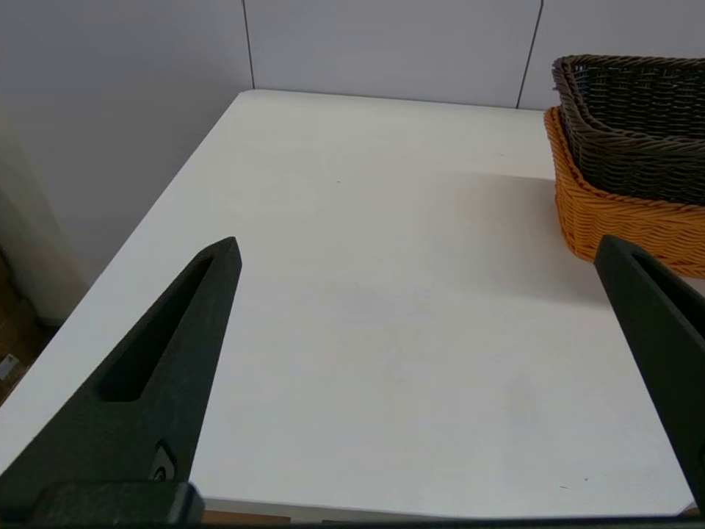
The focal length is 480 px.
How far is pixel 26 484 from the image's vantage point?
2.51 inches

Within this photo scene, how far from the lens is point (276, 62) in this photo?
2.257 feet

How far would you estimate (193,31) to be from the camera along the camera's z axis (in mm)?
669

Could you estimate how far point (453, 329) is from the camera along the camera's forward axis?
1.220 feet

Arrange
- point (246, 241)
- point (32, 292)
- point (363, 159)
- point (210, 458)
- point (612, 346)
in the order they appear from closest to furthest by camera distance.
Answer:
point (210, 458), point (612, 346), point (246, 241), point (363, 159), point (32, 292)

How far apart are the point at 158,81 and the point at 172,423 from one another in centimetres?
75.1

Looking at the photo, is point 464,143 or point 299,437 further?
point 464,143

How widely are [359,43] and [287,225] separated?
13.17 inches

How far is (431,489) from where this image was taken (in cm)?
27.7

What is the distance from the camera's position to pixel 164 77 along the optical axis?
0.719 meters

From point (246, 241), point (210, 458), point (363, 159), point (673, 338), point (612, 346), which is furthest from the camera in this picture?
point (363, 159)

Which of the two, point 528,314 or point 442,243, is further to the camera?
point 442,243

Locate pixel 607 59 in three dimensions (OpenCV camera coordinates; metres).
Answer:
(0.264, -0.212, 0.469)

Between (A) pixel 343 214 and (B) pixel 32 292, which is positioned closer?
(A) pixel 343 214

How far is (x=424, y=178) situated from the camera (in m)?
0.542

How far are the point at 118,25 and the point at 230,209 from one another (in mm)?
386

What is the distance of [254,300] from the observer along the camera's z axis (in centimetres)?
39.2

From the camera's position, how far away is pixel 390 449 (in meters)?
0.296

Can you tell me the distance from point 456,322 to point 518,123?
0.414 meters

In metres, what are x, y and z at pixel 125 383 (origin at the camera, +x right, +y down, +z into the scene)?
(-0.038, 0.020, 0.083)

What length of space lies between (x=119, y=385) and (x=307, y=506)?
0.727 ft

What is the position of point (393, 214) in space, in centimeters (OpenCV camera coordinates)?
(4.3, -5.2, 48.9)

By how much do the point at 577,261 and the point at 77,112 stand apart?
0.763 m
